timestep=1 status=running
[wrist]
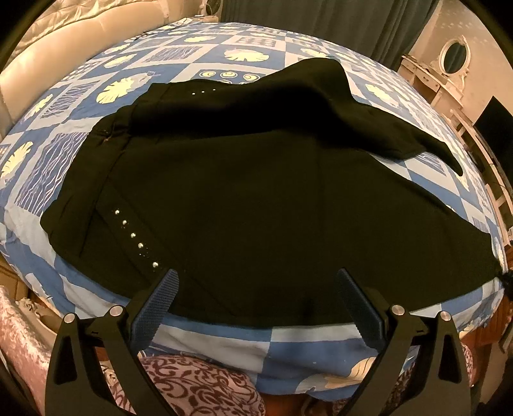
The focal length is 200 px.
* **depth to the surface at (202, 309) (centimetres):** 12.5
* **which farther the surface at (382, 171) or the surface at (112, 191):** surface at (382, 171)
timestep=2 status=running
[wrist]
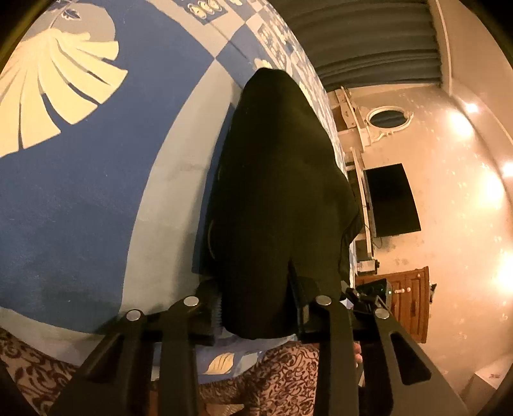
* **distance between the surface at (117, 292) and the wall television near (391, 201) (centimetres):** 220.0
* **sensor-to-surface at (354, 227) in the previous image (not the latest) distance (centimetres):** 17.6
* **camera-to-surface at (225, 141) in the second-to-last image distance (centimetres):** 18.6
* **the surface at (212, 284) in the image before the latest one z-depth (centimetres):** 13.4
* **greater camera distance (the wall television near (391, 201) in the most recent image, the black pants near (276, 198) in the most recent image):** wall television
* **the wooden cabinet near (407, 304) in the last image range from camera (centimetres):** 109.6
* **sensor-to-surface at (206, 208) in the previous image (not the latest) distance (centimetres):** 15.8
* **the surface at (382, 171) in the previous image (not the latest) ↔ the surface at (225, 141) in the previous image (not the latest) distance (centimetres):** 21.1
